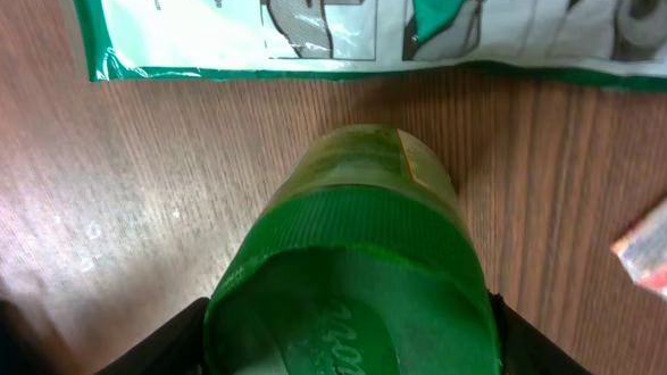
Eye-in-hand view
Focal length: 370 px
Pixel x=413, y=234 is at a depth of 2.9 inches.
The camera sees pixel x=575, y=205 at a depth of 6.0 inches.
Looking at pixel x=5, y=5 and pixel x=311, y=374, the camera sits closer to pixel x=311, y=374.
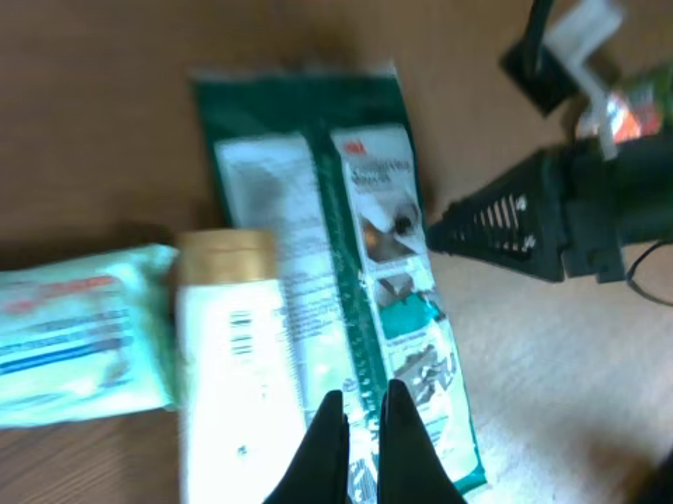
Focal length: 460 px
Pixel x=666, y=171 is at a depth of 8.3 inches.
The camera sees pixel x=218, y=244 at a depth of 8.8 inches.
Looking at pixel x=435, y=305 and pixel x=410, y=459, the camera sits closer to pixel x=410, y=459.
